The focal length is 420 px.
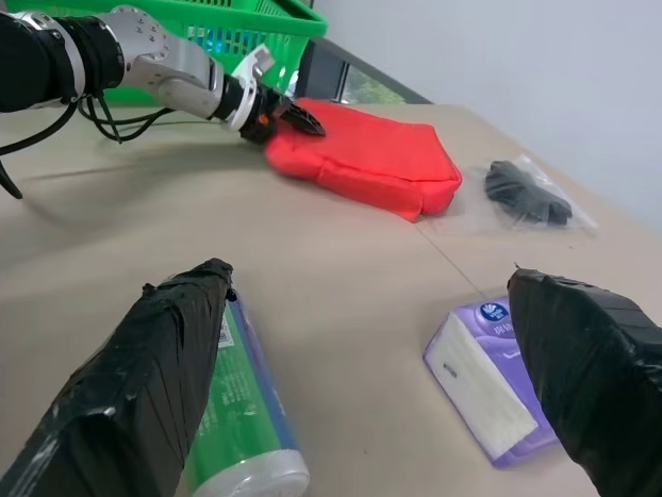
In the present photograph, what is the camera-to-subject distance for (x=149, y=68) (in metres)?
0.341

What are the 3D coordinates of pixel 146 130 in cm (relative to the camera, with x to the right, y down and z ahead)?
(-21.7, -13.9, 48.8)

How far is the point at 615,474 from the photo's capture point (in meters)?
0.067

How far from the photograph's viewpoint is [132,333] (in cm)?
6.5

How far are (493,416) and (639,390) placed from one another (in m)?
0.219

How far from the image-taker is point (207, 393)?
3.52 inches

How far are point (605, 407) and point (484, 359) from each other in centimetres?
19.7

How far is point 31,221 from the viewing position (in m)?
0.339

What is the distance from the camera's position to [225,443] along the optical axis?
19.7cm

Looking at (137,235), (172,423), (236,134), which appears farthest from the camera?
(236,134)

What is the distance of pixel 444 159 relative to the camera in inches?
20.07

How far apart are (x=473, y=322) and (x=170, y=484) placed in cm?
23.2

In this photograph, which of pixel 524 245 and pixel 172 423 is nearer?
pixel 172 423

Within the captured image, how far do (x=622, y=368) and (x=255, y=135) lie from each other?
1.447 feet

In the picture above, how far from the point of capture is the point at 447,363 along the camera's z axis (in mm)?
291

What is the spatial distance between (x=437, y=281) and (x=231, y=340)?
0.228m

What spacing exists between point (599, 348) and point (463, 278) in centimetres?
35.7

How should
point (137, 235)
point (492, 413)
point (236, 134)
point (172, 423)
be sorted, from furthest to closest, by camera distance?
point (236, 134), point (137, 235), point (492, 413), point (172, 423)

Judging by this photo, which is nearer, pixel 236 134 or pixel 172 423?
pixel 172 423

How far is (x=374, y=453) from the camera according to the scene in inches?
10.09

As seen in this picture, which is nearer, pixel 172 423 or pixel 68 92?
pixel 172 423

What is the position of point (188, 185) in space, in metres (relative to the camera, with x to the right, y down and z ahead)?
(-0.147, -0.065, 0.431)

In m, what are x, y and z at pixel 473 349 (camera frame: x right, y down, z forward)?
(0.089, 0.063, 0.263)
